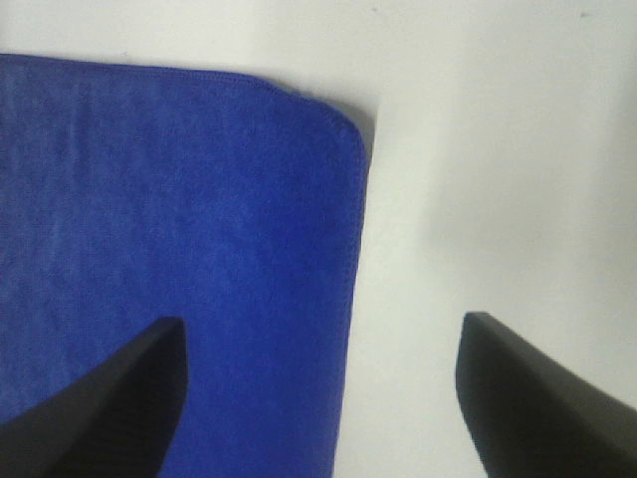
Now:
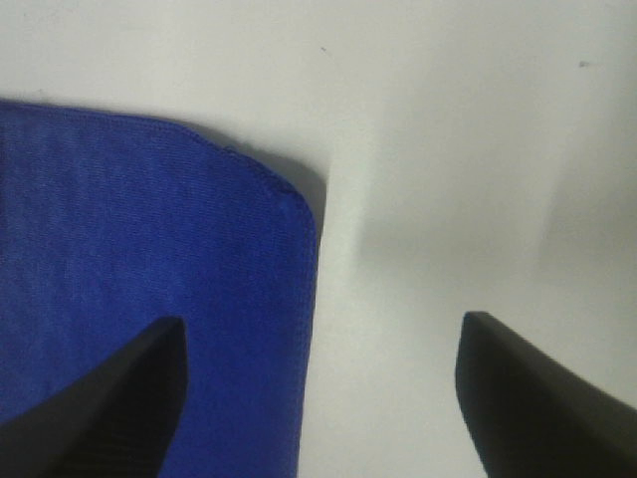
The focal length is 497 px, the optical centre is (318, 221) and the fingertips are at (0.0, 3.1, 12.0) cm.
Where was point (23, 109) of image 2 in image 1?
[109, 68]
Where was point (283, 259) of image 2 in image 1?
[337, 186]
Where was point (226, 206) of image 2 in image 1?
[289, 144]
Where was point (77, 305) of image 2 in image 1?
[154, 237]
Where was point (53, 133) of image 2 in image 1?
[136, 89]
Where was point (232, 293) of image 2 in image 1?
[293, 217]
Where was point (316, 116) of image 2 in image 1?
[368, 64]
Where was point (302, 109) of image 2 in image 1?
[356, 59]
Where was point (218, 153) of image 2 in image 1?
[284, 99]
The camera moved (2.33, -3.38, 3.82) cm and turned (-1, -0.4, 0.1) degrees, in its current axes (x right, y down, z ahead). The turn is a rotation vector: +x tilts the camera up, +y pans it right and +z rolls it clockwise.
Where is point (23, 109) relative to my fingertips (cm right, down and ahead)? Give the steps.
In image 1: (109, 68)
Lens distortion: small
Corrected for the turn = (109, 68) rotated by (1, 0.4, -0.1) degrees = (112, 59)
Disparity in x = 112 - 23 = 89 px
Pixels from centre = 112 - 318 = -206 px
Depth = (focal length * move right - pixels from centre * move ahead) / disparity = (497 * 2.33 - (-206) * 3.82) / 89 = (1158.01 - (-786.92)) / 89 = 1944.93 / 89 = 21.9 cm
Right of the camera = (x - centre x) * depth / focal length = (23 - 318) * 21.9 / 497 = -13.0 cm
Down from the camera = (y - centre y) * depth / focal length = (109 - 221) * 21.9 / 497 = -4.9 cm
From the fingertips = (right, down, depth) - fingertips = (-13.0, -4.9, 21.9) - (0.0, 3.1, 12.0) = (-13.0, -8.0, 9.9) cm
Between the fingers? no
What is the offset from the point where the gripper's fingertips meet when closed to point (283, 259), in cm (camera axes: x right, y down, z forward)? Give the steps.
In image 1: (337, 186)
Lens distortion: small
Corrected for the turn = (337, 186) rotated by (1, 0.4, -0.1) degrees = (340, 177)
Disparity in y = 177 - 259 = -82 px
Pixels from centre = 177 - 221 = -44 px
Depth = (focal length * move down - pixels from centre * move ahead) / disparity = (497 * (-3.38) - (-44) * 3.82) / (-82) = (-1679.86 - (-168.08)) / (-82) = -1511.78 / (-82) = 18.4 cm
Right of the camera = (x - centre x) * depth / focal length = (283 - 318) * 18.4 / 497 = -1.3 cm
Down from the camera = (y - centre y) * depth / focal length = (259 - 221) * 18.4 / 497 = 1.4 cm
From the fingertips = (right, down, depth) - fingertips = (-1.3, 1.4, 18.4) - (0.0, 3.1, 12.0) = (-1.3, -1.7, 6.4) cm
Between the fingers? no
